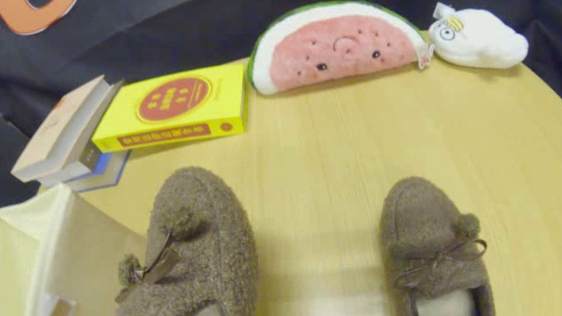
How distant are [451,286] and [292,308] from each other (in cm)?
14.1

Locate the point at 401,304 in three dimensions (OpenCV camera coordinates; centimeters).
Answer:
(11.0, 13.9, 20.0)

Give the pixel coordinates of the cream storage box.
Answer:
(29, 294)

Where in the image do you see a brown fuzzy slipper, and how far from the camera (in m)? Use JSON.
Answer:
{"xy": [197, 250], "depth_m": 0.133}

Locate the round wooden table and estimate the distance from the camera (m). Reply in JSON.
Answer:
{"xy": [330, 143], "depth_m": 0.374}

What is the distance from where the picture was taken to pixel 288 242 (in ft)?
0.90

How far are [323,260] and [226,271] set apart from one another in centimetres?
15.3

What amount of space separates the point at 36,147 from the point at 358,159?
0.57 m

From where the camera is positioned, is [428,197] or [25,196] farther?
[25,196]

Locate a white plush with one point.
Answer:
(476,37)

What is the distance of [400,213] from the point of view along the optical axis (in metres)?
0.21

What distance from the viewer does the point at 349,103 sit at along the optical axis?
42.9 cm

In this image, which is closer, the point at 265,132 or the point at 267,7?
the point at 265,132

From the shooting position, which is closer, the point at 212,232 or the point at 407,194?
the point at 212,232

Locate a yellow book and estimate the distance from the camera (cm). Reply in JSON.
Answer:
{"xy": [171, 110], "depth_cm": 42.5}

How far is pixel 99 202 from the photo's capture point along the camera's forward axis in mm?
389

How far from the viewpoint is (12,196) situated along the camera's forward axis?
65.4 centimetres

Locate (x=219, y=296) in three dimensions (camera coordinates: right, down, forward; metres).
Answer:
(-0.028, 0.072, 0.114)

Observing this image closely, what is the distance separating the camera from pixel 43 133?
0.44m

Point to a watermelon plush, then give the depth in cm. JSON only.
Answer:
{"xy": [334, 46], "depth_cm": 40.0}

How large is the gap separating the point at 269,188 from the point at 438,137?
239mm

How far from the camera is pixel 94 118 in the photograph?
46.5 cm

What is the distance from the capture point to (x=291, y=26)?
394 mm
